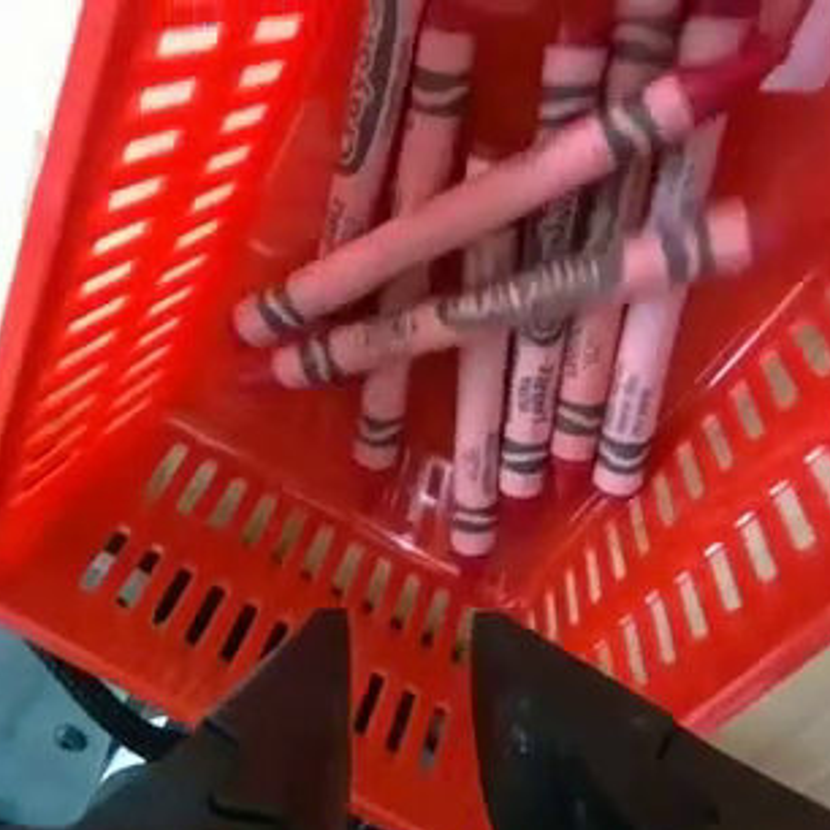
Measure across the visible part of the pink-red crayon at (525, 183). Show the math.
True size ≈ 9.2 cm
Edge pixels: (240, 332), (781, 50)
Size in pixels = sqrt((781 - 240)^2 + (332 - 50)^2) = 610 px
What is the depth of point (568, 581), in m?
0.172
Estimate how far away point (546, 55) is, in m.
0.130
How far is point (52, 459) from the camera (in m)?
0.149
